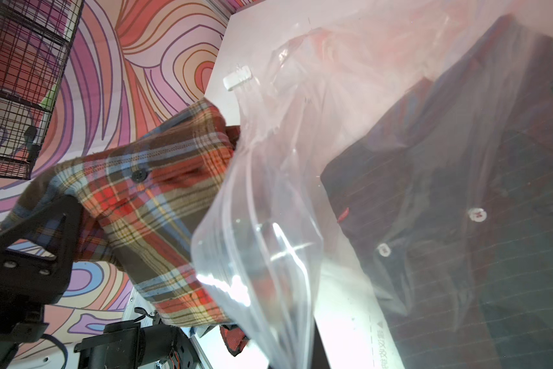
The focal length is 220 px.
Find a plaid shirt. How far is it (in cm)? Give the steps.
Location: (144, 201)
Edge pixels: (117, 268), (209, 102)
Size in the image = √((209 - 117)² + (268 - 102)²) = 190 px
Actual size ≈ 18.6 cm
Depth = focal length × actual size / size in the image = 220 × 18.6 / 190 = 21.5 cm
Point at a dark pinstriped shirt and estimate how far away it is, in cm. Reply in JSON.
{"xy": [504, 235], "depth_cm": 17.4}
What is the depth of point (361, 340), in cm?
23.8
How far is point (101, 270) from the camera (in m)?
0.610
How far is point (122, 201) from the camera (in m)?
0.198
